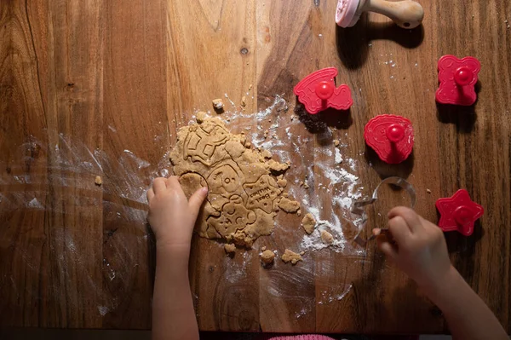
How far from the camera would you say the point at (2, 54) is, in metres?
0.651
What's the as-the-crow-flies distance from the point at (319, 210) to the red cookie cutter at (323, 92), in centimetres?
13.6
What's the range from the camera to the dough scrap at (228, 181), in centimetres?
62.6
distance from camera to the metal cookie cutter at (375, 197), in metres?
0.625
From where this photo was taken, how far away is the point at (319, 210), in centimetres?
62.9
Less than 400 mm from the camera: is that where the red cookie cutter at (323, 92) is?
No.
